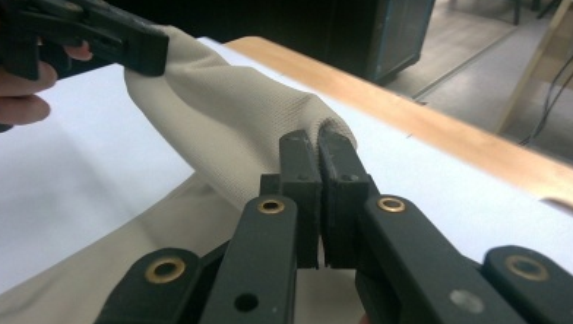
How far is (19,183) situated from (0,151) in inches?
2.59

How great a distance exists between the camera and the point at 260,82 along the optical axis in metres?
0.139

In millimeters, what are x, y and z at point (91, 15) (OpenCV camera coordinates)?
(-98, -74, 161)

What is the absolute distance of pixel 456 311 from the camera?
0.145 ft

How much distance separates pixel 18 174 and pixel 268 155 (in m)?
0.295

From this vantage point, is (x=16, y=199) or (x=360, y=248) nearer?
(x=360, y=248)

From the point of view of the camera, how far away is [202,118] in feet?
0.537

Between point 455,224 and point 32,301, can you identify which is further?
point 455,224

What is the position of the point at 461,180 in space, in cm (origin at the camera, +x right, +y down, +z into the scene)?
(16.3, 1.7, 29.3)

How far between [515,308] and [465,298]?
12mm

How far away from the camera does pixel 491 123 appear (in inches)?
64.00

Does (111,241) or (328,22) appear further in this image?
(328,22)

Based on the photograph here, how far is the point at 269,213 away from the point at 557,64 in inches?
58.53

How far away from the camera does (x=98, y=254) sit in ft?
0.766

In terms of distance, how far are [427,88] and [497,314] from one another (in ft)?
6.803

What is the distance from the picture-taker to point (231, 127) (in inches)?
5.86

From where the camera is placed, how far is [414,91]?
6.090 ft

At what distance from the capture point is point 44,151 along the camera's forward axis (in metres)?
0.324

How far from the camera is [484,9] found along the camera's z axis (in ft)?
10.023

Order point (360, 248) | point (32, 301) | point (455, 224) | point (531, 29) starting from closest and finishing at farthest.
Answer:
point (360, 248) < point (32, 301) < point (455, 224) < point (531, 29)

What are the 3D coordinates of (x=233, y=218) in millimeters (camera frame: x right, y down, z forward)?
(-43, 45, 257)

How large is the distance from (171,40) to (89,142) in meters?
0.223

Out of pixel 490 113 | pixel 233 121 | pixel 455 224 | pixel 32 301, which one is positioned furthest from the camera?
pixel 490 113
